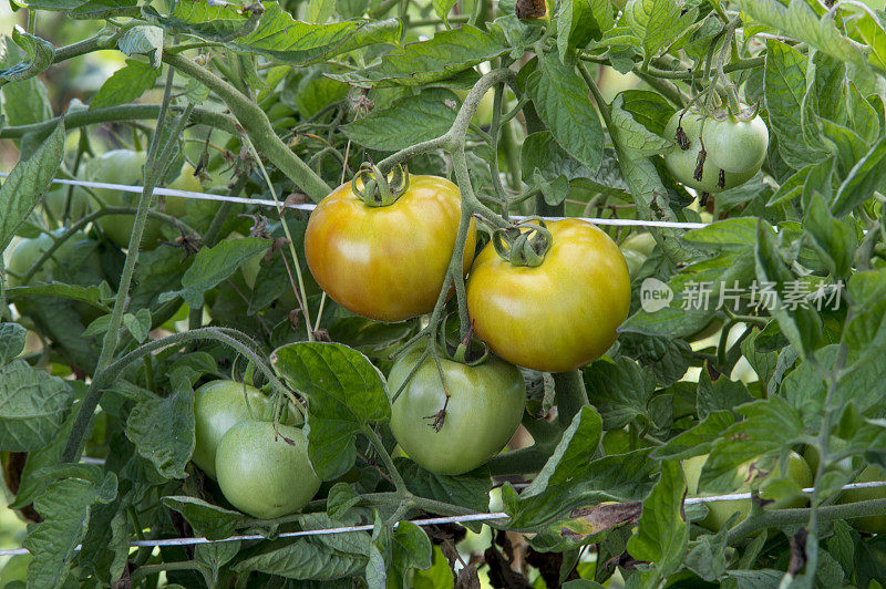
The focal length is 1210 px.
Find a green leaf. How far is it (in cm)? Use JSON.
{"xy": [430, 60], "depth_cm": 60.2}
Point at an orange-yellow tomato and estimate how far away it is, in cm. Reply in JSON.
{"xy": [387, 248], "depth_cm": 56.1}
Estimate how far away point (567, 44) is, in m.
0.568
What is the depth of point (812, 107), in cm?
49.9
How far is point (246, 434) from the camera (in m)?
0.583
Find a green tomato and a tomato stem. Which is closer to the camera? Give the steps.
Green tomato: at (464, 411), depth ~ 56.0 cm
Tomato stem: at (127, 275), depth ~ 62.0 cm
Compare the depths: 56.0 < 62.0
Answer: green tomato
